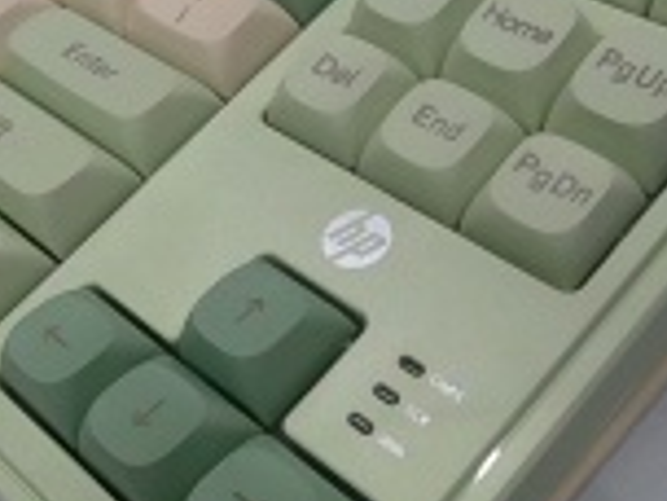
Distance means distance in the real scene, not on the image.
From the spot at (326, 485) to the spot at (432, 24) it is 7.2 centimetres.
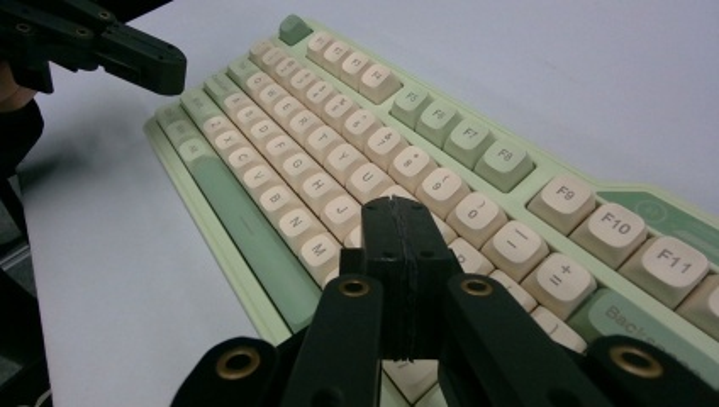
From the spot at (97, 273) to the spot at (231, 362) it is 20.0 centimetres.
